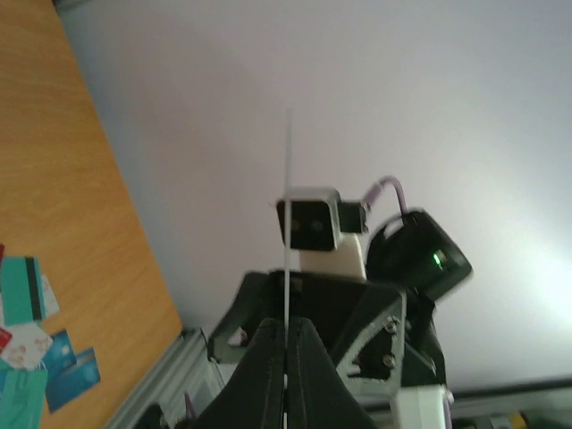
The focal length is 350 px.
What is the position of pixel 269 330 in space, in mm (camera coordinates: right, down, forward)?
(-3, 28, 83)

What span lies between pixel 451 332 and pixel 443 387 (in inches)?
16.86

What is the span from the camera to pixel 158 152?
0.710 meters

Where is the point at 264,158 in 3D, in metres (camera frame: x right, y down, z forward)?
(-0.035, -0.103, 0.681)

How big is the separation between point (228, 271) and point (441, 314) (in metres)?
0.448

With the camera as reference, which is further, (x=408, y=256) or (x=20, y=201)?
(x=20, y=201)

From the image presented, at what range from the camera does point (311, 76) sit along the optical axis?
2.067ft

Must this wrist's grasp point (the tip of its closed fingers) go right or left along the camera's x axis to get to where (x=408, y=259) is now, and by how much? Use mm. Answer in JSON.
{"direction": "right", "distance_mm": 105}

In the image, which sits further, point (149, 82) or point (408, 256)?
point (149, 82)

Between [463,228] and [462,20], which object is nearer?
[462,20]

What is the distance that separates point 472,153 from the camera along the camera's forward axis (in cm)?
61.6

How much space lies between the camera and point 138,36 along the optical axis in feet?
2.172

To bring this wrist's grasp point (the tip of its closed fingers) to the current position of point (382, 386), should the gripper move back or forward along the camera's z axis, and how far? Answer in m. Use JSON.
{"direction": "forward", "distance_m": 0.109}

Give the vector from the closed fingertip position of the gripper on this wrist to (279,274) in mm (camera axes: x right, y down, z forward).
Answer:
(-4, 16, 184)

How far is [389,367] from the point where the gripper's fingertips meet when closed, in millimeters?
146

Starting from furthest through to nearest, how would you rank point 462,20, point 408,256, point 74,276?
1. point 462,20
2. point 74,276
3. point 408,256

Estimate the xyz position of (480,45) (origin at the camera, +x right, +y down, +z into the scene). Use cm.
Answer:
(32.6, -27.5, 57.2)

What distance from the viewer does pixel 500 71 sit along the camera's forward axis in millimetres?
576

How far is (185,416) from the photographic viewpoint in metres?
0.672

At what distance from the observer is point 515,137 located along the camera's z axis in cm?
59.7

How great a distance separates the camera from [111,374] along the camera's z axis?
1.764 feet

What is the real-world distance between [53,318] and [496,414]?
0.829 metres

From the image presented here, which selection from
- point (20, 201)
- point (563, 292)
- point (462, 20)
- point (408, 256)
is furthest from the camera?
point (563, 292)

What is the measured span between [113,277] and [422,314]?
1.652 feet

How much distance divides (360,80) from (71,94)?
1.682 ft

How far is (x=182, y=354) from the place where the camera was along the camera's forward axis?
71.5cm

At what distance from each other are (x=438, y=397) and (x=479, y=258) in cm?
40.3
